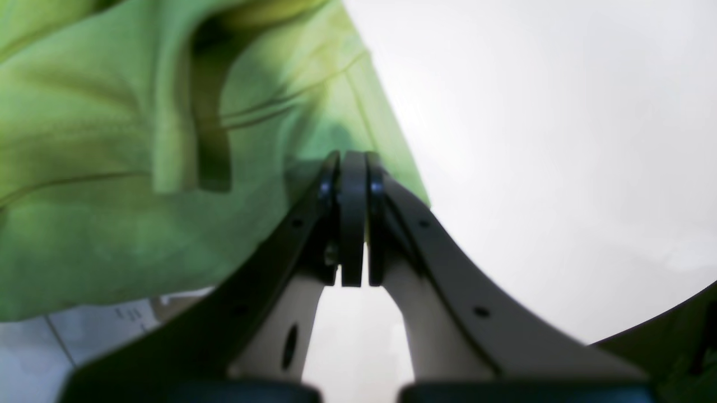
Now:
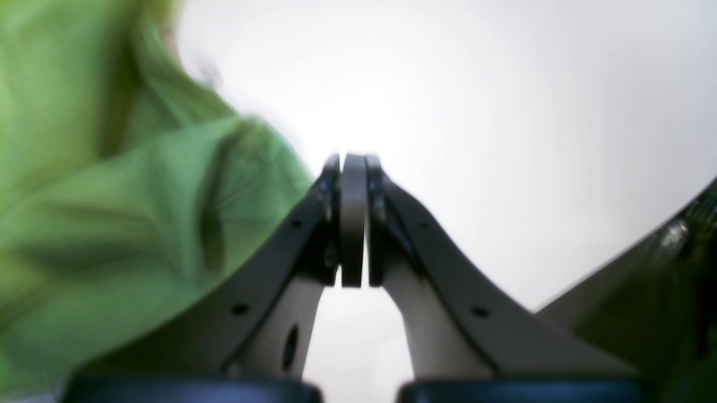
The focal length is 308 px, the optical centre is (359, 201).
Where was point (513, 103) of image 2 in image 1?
[698, 73]
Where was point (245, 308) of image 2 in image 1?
on the gripper
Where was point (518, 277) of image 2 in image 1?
[616, 295]
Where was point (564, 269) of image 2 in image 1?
[668, 295]
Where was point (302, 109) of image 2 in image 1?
[428, 19]
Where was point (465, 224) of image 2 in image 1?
[581, 221]
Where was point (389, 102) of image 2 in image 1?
[546, 33]
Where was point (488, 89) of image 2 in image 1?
[676, 44]
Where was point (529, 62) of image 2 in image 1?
out of view
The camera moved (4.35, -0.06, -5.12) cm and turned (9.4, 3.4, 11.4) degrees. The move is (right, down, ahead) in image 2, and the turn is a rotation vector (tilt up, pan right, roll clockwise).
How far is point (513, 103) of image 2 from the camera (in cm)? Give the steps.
In image 1: (698, 73)
Lens distortion: too large to triangulate
Depth ≈ 24.4 cm
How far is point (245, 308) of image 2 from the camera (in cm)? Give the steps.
In image 1: it moves with the camera, so can't triangulate
Depth ≈ 5.9 cm
